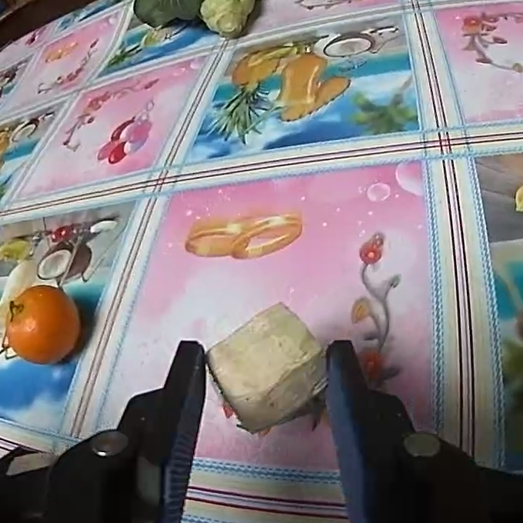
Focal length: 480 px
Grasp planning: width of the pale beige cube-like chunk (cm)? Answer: 2.6 cm
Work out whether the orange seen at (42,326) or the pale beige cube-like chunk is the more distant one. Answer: the orange
